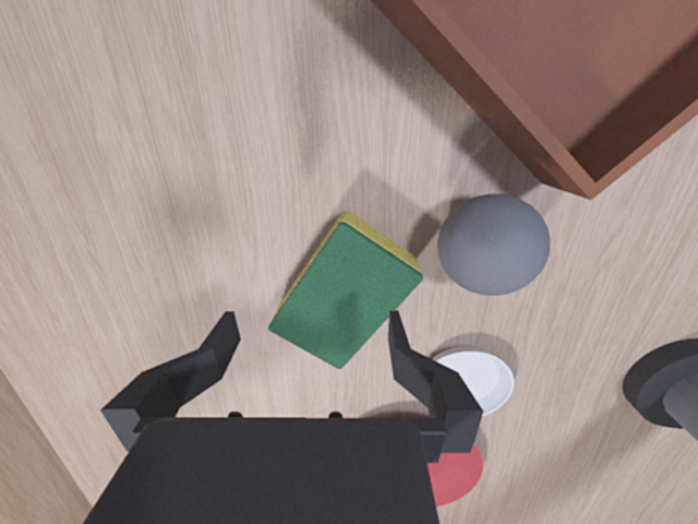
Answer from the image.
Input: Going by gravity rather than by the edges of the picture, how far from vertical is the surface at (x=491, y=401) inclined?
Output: 27°
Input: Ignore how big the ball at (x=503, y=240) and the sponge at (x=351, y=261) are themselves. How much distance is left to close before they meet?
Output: 1.5 centimeters
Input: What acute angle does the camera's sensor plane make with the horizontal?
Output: 25°
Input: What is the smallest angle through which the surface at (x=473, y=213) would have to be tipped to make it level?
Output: 69°
